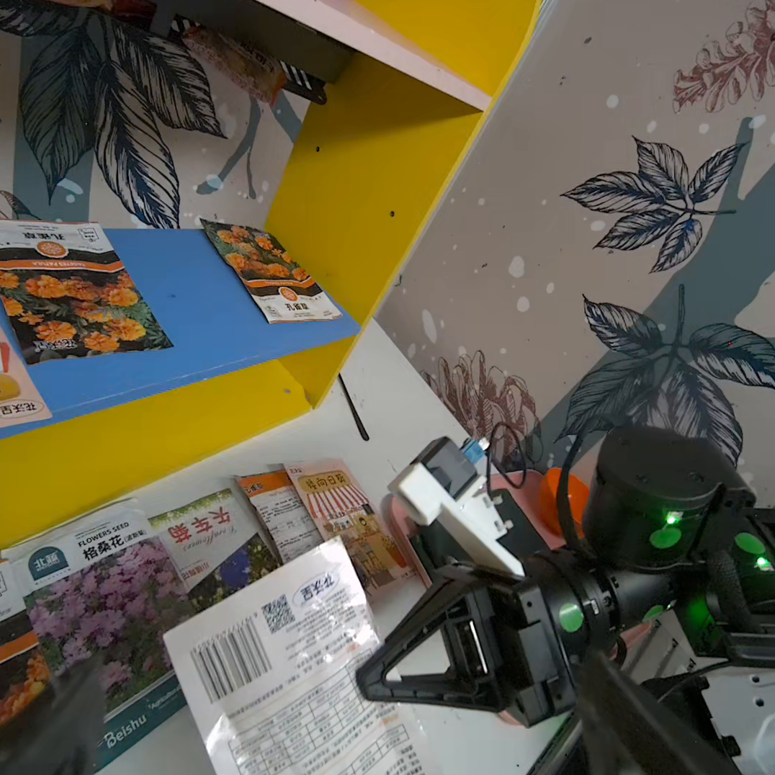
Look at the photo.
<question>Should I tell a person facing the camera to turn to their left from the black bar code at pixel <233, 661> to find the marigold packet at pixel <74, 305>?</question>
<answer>no</answer>
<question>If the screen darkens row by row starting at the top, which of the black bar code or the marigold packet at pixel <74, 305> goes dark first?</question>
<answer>the marigold packet</answer>
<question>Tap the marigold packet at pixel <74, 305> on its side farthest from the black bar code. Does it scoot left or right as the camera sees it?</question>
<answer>right</answer>
